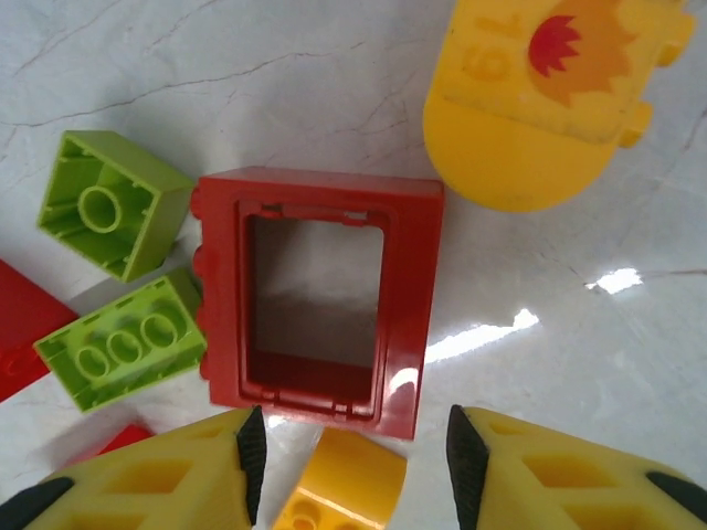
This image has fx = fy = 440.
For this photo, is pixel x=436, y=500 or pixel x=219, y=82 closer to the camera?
Pixel x=219, y=82.
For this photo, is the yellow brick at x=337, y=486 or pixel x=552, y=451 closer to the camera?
Pixel x=552, y=451.
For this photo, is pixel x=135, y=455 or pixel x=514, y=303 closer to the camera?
Pixel x=135, y=455.
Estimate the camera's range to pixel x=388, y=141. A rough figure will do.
~12cm.
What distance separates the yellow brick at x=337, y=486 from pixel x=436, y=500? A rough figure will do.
~4cm.
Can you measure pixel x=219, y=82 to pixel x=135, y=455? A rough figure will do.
~10cm.
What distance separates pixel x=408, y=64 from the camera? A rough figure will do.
~11cm.
